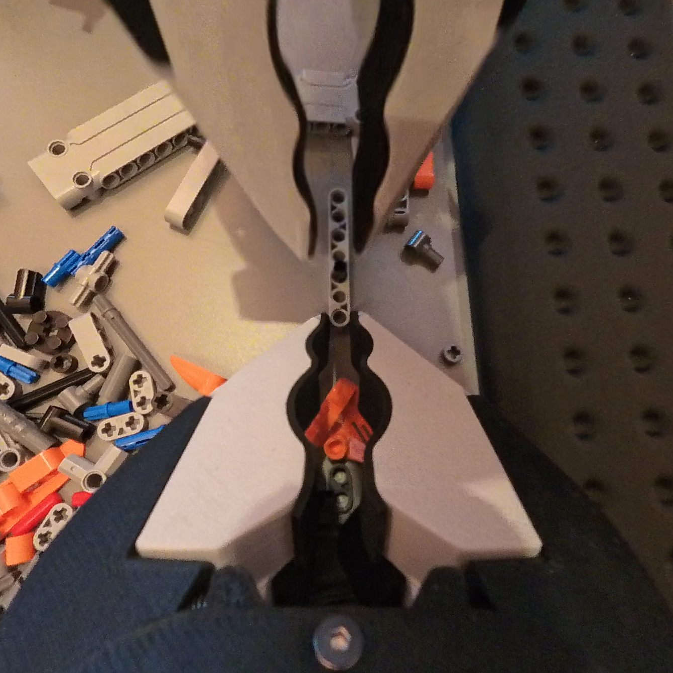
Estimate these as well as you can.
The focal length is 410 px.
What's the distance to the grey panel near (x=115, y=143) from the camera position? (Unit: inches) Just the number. 6.4
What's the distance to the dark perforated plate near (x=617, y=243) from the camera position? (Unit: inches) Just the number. 5.8
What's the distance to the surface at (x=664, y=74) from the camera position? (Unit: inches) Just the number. 6.7
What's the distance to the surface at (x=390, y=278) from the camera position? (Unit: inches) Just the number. 6.4
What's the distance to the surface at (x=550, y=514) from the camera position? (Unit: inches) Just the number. 2.6
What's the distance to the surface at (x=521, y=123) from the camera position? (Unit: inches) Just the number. 6.3
